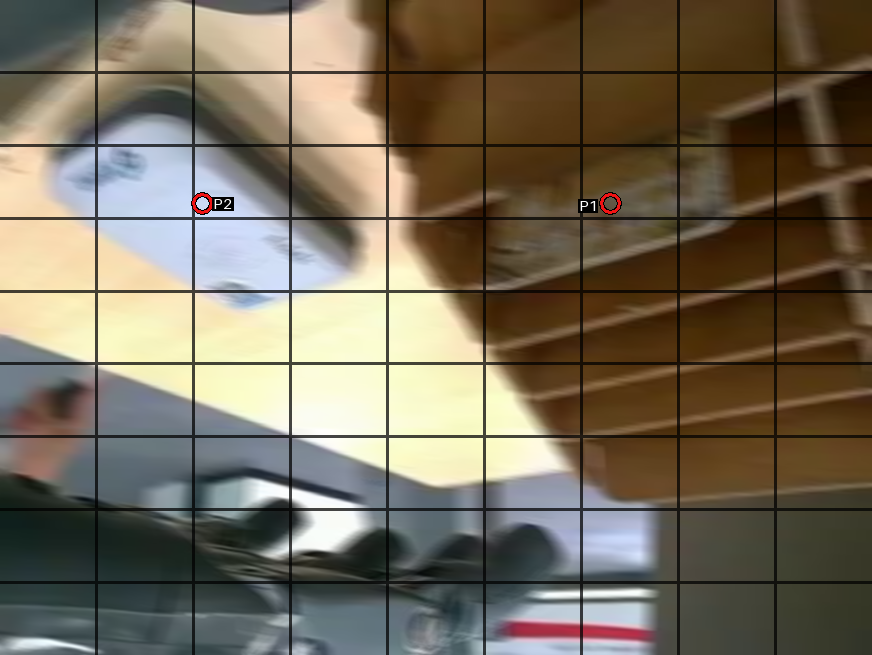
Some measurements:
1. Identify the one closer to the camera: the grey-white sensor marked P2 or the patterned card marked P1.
patterned card
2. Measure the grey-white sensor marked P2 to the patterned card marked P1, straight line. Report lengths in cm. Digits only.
18.1
